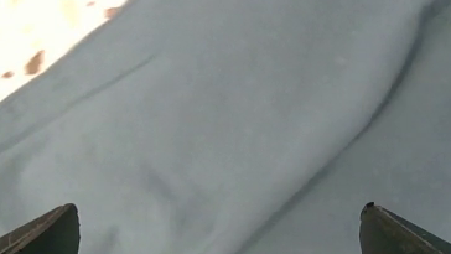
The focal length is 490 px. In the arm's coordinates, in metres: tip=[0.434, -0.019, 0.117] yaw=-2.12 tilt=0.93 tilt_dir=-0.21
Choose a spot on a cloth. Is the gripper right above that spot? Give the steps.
Cloth: at (275, 89)
Going straight down, the gripper lands at: (305, 191)
Gap right in the picture ~ -0.015 m
Gap up in the picture ~ 0.051 m
Picture right, in the arm's axes = (cos(yaw), sin(yaw)) = (cos(-2.12), sin(-2.12)) = (-0.522, -0.853)
Picture up, in the arm's axes = (-sin(yaw), cos(yaw)) = (0.853, -0.522)
Move = gap right * picture right + gap up * picture up = -0.015 * (-0.522, -0.853) + 0.051 * (0.853, -0.522) = (0.051, -0.014) m
New position = tip + move = (0.434, -0.019) + (0.051, -0.014) = (0.485, -0.033) m
Length of the move = sqrt(0.051**2 + (-0.014)**2) = 0.053 m
Lined up (within 0.02 m)? 0.053 >= 0.02, so no
